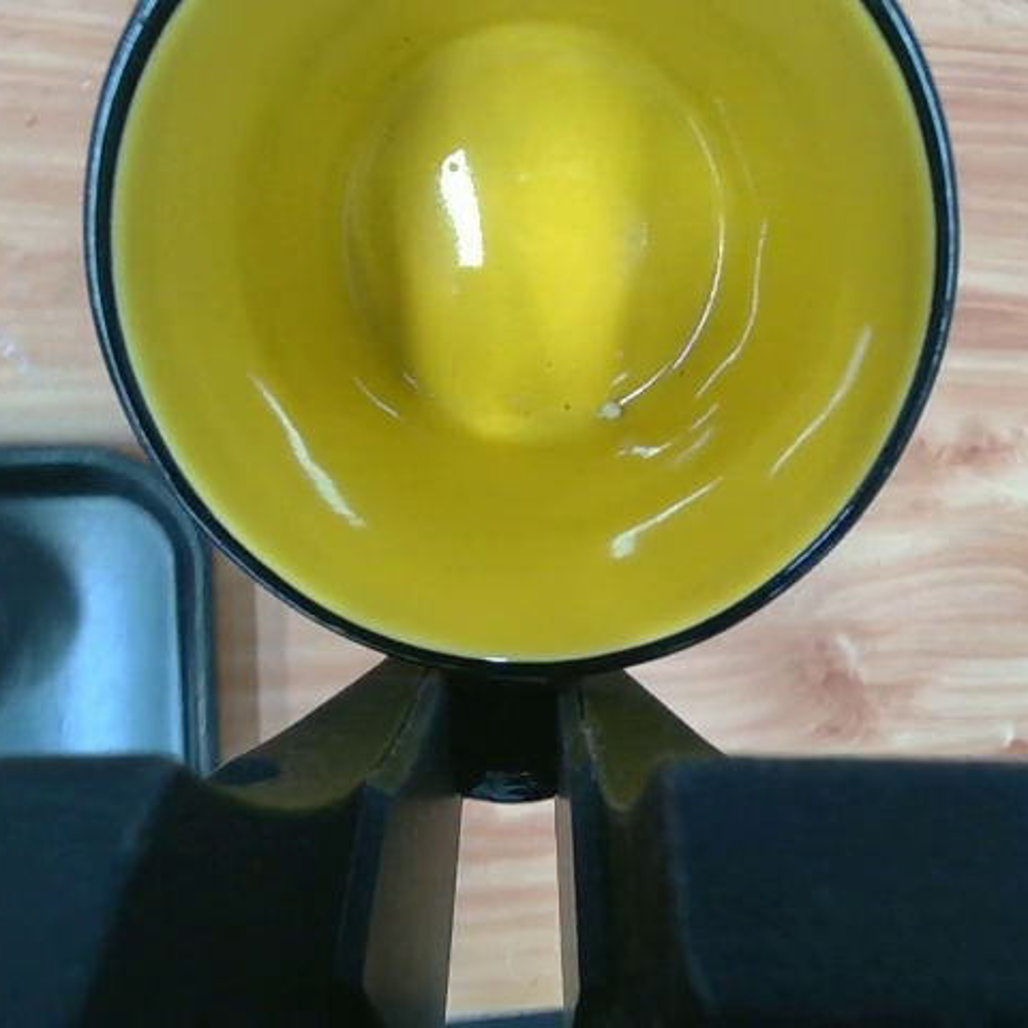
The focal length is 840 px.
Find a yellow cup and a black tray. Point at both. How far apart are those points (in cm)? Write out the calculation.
Yellow cup: pixel (523, 322), depth ≈ 11.8 cm
Black tray: pixel (67, 551), depth ≈ 26.4 cm
Gap across the image ≈ 15.5 cm
Depth gap = 26.4 − 11.8 = 14.6 cm
Distance = √(gap across the image² + depth gap²) = √(15.5² + 14.6²) = 21.3 cm
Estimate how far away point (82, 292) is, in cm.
26.3
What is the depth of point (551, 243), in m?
0.115
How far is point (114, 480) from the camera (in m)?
0.253
